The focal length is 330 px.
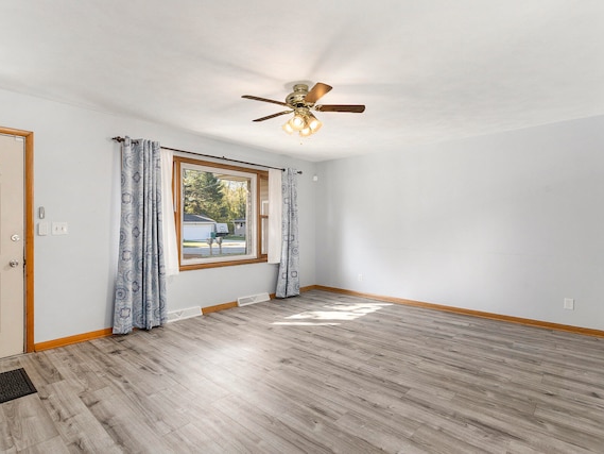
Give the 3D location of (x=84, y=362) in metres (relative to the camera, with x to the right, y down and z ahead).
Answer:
(-2.01, 1.24, 3.07)

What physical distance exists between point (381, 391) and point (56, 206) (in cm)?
360

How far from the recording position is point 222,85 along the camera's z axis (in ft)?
9.91

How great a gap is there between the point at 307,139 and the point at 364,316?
2650 millimetres

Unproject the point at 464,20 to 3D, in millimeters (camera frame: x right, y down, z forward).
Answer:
(1002, -1271, 2073)

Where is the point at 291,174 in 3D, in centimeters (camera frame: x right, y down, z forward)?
(-19, -92, 591)

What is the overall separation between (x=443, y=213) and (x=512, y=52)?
2.84 metres

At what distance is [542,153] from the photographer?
418 cm

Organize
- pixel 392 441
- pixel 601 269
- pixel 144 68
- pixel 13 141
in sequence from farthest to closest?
1. pixel 601 269
2. pixel 13 141
3. pixel 144 68
4. pixel 392 441

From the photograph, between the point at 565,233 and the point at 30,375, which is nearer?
the point at 30,375

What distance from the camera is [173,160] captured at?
14.7 ft

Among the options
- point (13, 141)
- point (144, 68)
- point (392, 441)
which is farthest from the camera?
point (13, 141)

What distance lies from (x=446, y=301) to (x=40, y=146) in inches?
213

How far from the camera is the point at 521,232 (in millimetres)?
4340

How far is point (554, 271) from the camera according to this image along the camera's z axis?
4.13m

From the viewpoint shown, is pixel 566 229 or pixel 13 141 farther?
pixel 566 229

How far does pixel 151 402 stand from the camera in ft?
7.84

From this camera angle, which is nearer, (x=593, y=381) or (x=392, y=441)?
(x=392, y=441)

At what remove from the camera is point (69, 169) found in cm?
354

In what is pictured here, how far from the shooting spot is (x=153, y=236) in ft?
13.4

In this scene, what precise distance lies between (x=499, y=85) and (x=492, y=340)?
2.64m

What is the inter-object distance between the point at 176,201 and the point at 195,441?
10.4 ft

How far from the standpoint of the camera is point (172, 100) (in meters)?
3.39
